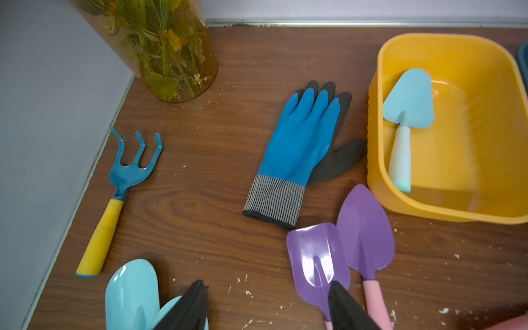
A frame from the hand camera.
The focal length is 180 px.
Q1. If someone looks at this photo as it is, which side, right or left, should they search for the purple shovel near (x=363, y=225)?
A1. right

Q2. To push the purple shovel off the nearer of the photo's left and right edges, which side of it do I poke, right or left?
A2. left

